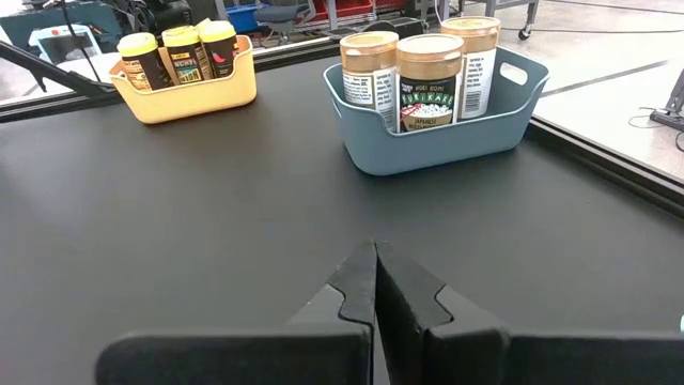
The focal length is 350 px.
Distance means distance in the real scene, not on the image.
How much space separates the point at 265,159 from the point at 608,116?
253.7 centimetres

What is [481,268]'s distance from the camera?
24.1 centimetres

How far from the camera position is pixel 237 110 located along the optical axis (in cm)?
52.5

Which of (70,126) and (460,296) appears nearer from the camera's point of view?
(460,296)

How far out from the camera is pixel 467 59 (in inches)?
13.75

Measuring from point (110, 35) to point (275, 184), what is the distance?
2711 millimetres

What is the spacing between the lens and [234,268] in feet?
0.87

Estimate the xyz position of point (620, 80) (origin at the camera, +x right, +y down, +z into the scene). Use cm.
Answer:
(208.0, -84.9, 257.9)

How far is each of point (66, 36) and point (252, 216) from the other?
108.99 inches

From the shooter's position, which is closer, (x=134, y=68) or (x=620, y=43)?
(x=134, y=68)

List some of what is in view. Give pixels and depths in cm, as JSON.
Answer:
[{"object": "blue bin", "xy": [449, 141], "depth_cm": 32.4}]

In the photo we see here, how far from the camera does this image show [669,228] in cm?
25.3

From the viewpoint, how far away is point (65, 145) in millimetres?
478

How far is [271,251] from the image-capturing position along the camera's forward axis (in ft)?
0.90

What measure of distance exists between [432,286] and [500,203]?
9.82 inches

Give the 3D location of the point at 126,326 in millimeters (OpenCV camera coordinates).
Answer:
(-147, 90, 231)

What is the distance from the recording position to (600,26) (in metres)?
3.77

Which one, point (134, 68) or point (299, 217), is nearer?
point (299, 217)
